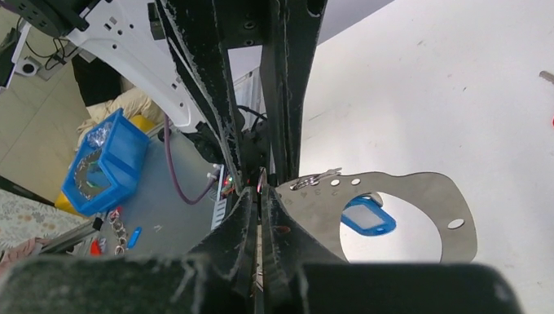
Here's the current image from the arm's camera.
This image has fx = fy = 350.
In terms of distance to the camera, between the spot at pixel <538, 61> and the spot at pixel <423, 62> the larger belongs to the spot at pixel <423, 62>.
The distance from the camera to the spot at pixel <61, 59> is 30.5 inches.
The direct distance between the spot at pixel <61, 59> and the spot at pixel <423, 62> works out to 29.7 inches.
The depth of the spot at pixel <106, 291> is 1.2 inches.
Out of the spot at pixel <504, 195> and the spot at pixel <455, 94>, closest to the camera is the spot at pixel <504, 195>.
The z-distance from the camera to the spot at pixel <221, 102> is 5.5 inches.
